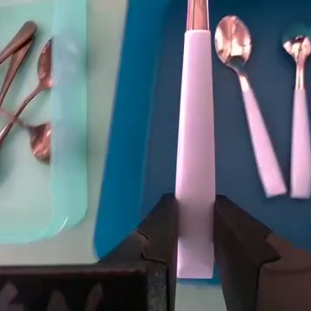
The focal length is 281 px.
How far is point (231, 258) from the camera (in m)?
0.077
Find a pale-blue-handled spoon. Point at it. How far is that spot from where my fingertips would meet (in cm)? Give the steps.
Where the fingertips would meet: at (194, 207), depth ≈ 11.0 cm
Pale-blue-handled spoon: at (194, 130), depth ≈ 10.9 cm
Ahead = object depth - fingertip depth = 10.9 - 11.0 = -0.1 cm
Right of the fingertips ≈ 0.0 cm
Down from the fingertips ≈ -3.0 cm
Total distance = √(ahead² + right² + down²) = √((-0.1)² + 0.0² + (-3.0)²) = 3.0 cm
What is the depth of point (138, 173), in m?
0.233
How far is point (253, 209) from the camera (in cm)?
21.8
